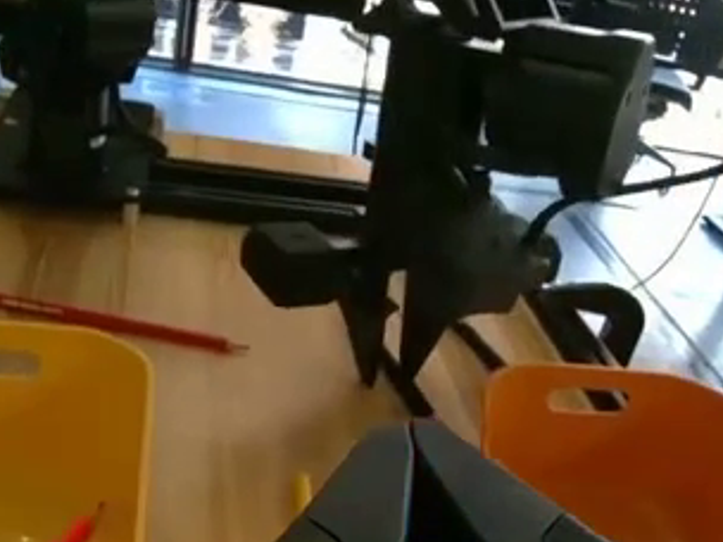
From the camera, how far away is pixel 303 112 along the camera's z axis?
3412 millimetres

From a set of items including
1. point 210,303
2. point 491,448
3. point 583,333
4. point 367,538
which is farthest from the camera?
point 583,333

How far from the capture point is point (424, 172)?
1.420 feet

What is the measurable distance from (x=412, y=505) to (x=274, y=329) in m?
0.431

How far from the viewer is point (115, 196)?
580 millimetres

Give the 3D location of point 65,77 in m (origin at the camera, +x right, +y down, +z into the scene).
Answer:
(-0.208, -0.136, 0.544)

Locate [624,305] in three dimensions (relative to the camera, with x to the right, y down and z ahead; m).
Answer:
(0.198, 0.027, 0.586)

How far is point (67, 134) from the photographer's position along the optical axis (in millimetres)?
571

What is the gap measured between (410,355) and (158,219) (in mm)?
255

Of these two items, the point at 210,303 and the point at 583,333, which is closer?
the point at 210,303

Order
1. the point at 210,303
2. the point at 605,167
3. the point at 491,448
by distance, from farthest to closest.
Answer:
1. the point at 210,303
2. the point at 491,448
3. the point at 605,167

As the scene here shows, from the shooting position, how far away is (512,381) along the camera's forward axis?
383mm

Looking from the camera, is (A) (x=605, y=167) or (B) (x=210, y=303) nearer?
(A) (x=605, y=167)

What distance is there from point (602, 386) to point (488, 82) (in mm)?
166

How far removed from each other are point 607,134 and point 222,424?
0.802 feet

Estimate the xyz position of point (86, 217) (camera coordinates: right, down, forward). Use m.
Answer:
(-0.209, -0.040, 0.583)

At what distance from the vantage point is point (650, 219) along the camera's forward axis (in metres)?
3.531

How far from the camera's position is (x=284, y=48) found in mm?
3582

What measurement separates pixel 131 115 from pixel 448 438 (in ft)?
2.006

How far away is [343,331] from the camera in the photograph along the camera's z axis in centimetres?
52.4

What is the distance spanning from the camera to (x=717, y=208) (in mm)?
3695

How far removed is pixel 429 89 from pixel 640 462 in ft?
0.761

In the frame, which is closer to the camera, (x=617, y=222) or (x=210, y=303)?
(x=210, y=303)
